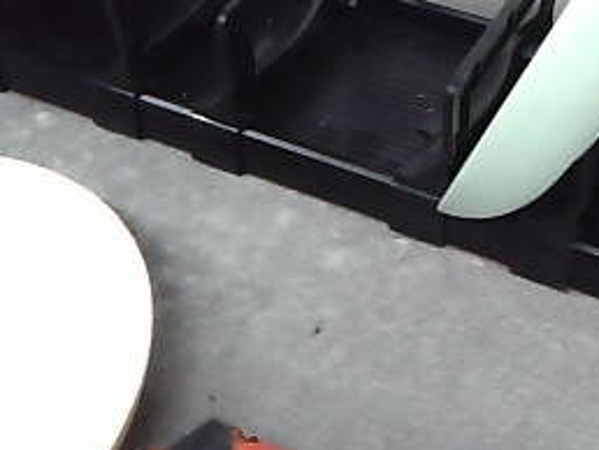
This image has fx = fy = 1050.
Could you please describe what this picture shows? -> A black plastic rack or tray with dividers sits on a mottled grey surface, with a pale green curved item resting in it, a white rounded object at the left and a bit of something orange-red and black at the bottom edge.
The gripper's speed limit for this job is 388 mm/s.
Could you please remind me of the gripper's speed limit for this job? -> The gripper's speed limit is 388 mm/s.
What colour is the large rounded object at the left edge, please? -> It is white.
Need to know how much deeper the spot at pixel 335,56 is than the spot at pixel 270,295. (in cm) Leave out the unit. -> 7.1
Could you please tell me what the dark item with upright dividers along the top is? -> It looks like a black plastic rack or tray with compartments.
